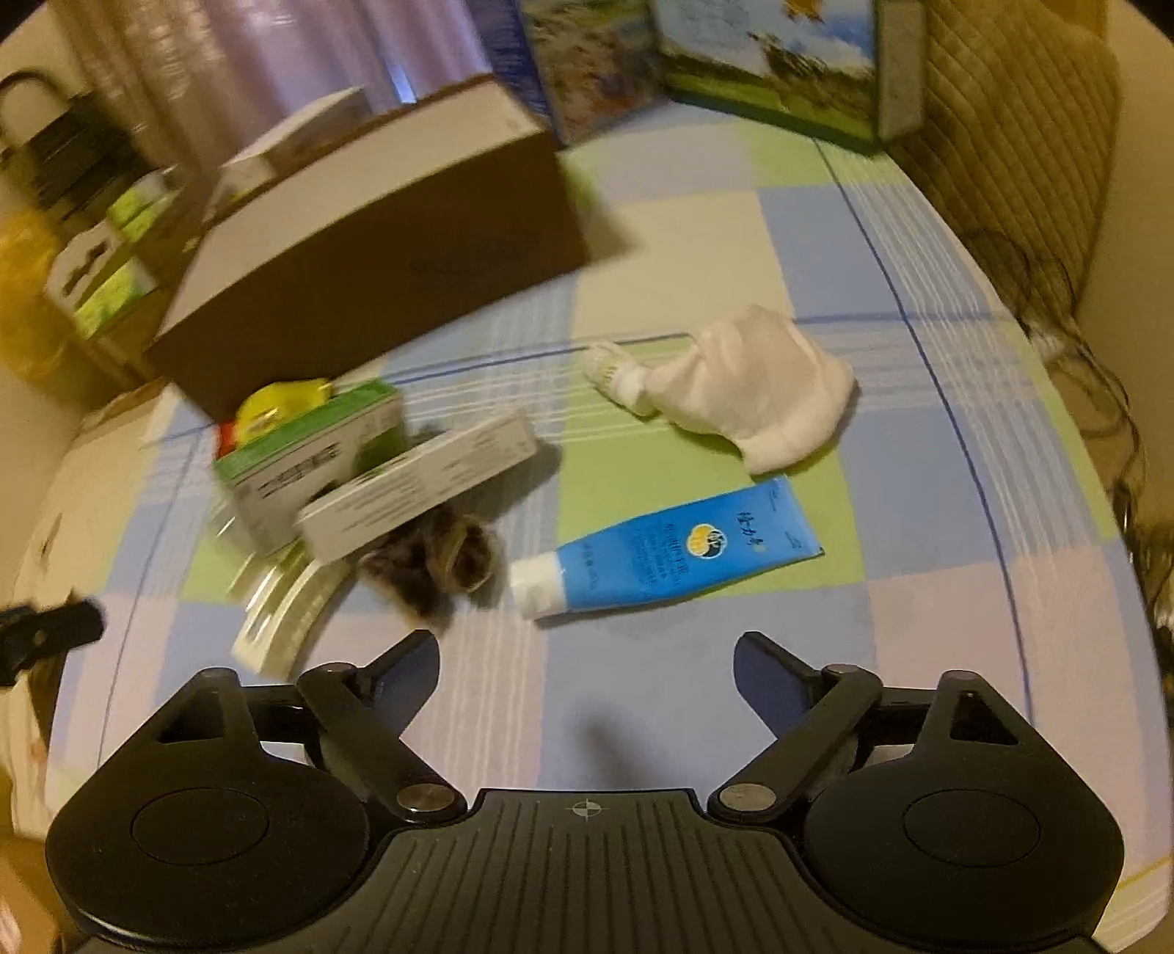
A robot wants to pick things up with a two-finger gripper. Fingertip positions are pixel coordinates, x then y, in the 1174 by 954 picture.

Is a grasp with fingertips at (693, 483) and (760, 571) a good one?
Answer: No

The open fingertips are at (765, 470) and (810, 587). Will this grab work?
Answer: No

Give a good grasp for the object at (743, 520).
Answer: [[632, 504], [664, 627]]

